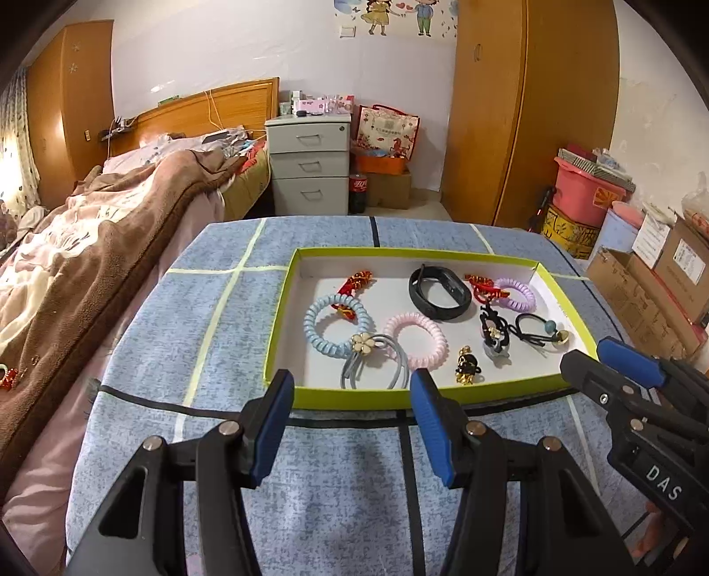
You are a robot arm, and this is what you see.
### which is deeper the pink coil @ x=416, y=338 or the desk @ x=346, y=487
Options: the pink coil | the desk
the pink coil

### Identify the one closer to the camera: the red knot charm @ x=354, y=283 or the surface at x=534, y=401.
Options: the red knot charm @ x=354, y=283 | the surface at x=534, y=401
the surface at x=534, y=401

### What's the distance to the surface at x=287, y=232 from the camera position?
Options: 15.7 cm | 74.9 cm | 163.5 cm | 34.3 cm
34.3 cm

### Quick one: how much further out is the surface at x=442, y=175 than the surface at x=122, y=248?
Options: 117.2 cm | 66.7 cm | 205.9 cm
117.2 cm

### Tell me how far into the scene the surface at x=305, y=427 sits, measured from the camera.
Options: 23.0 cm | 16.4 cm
16.4 cm

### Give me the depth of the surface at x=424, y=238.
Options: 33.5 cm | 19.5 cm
33.5 cm

